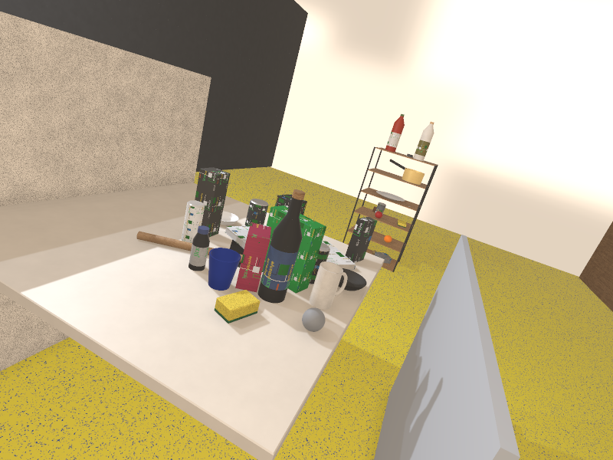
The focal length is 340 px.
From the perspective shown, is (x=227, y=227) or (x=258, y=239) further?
(x=227, y=227)

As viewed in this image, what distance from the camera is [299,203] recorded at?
82.8cm

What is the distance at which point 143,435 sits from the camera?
109.1 cm

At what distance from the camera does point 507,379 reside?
1.926 meters

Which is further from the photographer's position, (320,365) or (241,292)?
(241,292)

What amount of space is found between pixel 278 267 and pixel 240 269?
0.108 metres

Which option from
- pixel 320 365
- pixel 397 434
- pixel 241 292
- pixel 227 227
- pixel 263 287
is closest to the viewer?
pixel 320 365

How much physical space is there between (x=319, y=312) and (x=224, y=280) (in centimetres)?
26.0

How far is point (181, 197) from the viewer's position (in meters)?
1.471

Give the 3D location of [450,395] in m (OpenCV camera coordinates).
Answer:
(0.265, 0.303, 0.621)

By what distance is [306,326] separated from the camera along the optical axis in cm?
80.5

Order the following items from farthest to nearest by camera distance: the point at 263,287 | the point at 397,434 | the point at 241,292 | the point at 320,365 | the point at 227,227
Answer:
the point at 227,227 → the point at 397,434 → the point at 263,287 → the point at 241,292 → the point at 320,365

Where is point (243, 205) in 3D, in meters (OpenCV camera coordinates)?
(-0.300, -0.118, 1.603)

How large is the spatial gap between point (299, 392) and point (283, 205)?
575 mm

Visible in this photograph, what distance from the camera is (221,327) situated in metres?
0.747

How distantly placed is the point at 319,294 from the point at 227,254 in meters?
0.270

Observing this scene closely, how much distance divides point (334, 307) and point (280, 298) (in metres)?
0.165

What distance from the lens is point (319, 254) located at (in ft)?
3.314

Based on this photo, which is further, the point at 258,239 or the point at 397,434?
the point at 397,434

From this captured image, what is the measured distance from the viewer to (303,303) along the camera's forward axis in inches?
36.66

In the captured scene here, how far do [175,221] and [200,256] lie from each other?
14.12 inches

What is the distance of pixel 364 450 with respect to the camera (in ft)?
4.127

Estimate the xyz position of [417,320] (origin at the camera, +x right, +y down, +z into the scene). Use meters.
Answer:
(0.754, 0.614, 2.284)
